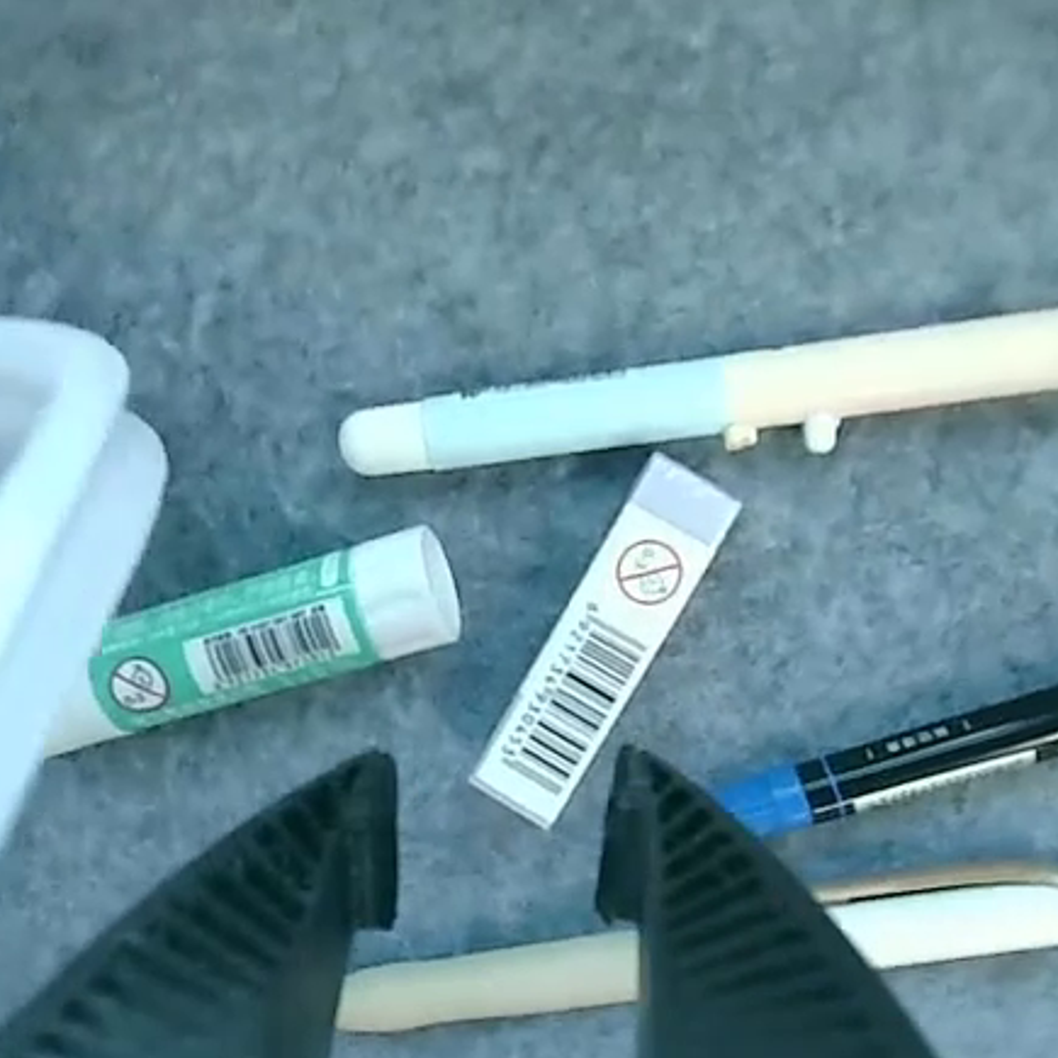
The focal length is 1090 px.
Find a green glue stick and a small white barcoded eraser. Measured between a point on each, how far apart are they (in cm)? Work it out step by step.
Green glue stick: at (271, 638), depth ≈ 17.6 cm
Small white barcoded eraser: at (604, 638), depth ≈ 17.0 cm
Gap across the image ≈ 5.3 cm
Depth gap = 17.6 - 17.0 = 0.6 cm
Straight-line distance = sqrt(gap across the image^2 + depth gap^2) = sqrt(5.3^2 + 0.6^2) = 5.3 cm
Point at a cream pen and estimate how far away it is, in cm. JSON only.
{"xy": [952, 925], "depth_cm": 17.2}
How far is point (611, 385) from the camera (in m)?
0.174
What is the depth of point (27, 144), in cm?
19.5
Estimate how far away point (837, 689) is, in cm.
18.1
